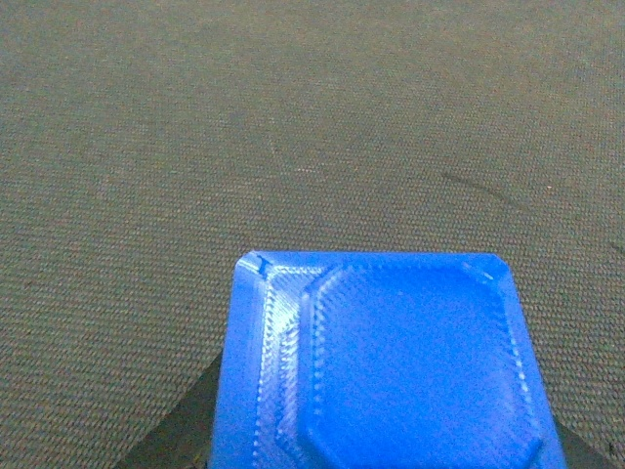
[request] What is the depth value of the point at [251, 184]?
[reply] 6.1 inches.
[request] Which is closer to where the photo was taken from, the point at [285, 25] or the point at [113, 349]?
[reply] The point at [113, 349].
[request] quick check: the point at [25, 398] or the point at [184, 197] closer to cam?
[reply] The point at [25, 398].
